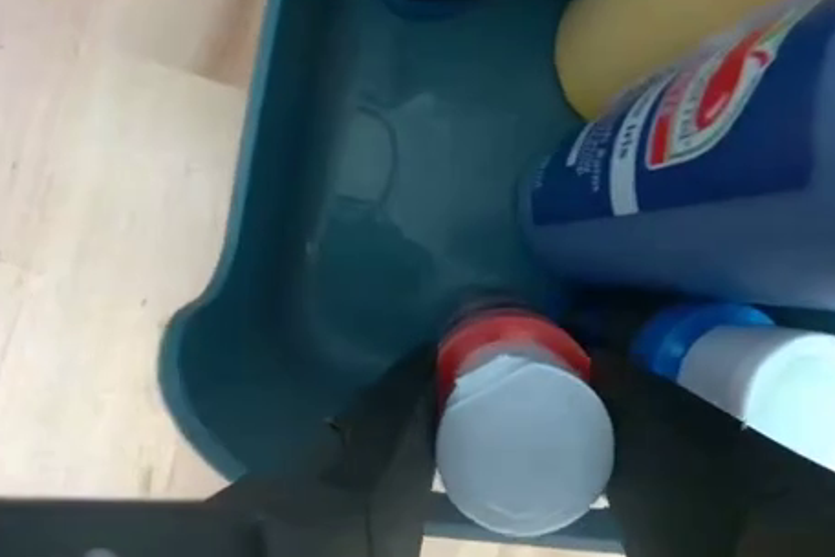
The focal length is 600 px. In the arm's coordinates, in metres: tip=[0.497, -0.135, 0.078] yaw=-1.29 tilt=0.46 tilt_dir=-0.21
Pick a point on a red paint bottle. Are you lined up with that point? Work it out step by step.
Red paint bottle: at (519, 425)
Where the gripper would land: (525, 409)
Gap right in the picture ~ -0.008 m
Gap up in the picture ~ 0.001 m
Picture right, in the arm's axes = (cos(yaw), sin(yaw)) = (cos(-1.29), sin(-1.29)) = (0.277, -0.961)
Picture up, in the arm's axes = (-sin(yaw), cos(yaw)) = (0.961, 0.277)
Move = gap right * picture right + gap up * picture up = -0.008 * (0.277, -0.961) + 0.001 * (0.961, 0.277) = (-0.001, 0.008) m
Target = tip + move = (0.497, -0.135) + (-0.001, 0.008) = (0.496, -0.127) m
Distance to move = sqrt((-0.001)**2 + 0.008**2) = 0.008 m
Lined up (within 0.02 m)? 0.008 < 0.02, so yes
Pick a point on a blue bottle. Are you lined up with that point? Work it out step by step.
Blue bottle: at (766, 371)
Where the gripper would land: (525, 409)
Gap right in the picture ~ 0.033 m
Gap up in the picture ~ 0.008 m
Picture right, in the arm's axes = (cos(yaw), sin(yaw)) = (cos(-1.29), sin(-1.29)) = (0.277, -0.961)
Picture up, in the arm's axes = (-sin(yaw), cos(yaw)) = (0.961, 0.277)
Move = gap right * picture right + gap up * picture up = 0.033 * (0.277, -0.961) + 0.008 * (0.961, 0.277) = (0.017, -0.029) m
Target = tip + move = (0.497, -0.135) + (0.017, -0.029) = (0.514, -0.164) m
Distance to move = sqrt(0.017**2 + (-0.029)**2) = 0.034 m
Lined up (within 0.02 m)? 0.034 >= 0.02, so no
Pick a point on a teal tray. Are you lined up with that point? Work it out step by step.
Teal tray: at (281, 251)
Where the gripper would land: (525, 409)
Gap right in the picture ~ -0.048 m
Gap up in the picture ~ 0.037 m
Picture right, in the arm's axes = (cos(yaw), sin(yaw)) = (cos(-1.29), sin(-1.29)) = (0.277, -0.961)
Picture up, in the arm's axes = (-sin(yaw), cos(yaw)) = (0.961, 0.277)
Move = gap right * picture right + gap up * picture up = -0.048 * (0.277, -0.961) + 0.037 * (0.961, 0.277) = (0.022, 0.056) m
Target = tip + move = (0.497, -0.135) + (0.022, 0.056) = (0.519, -0.079) m
Distance to move = sqrt(0.022**2 + 0.056**2) = 0.060 m
Lined up (within 0.02 m)? 0.060 >= 0.02, so no
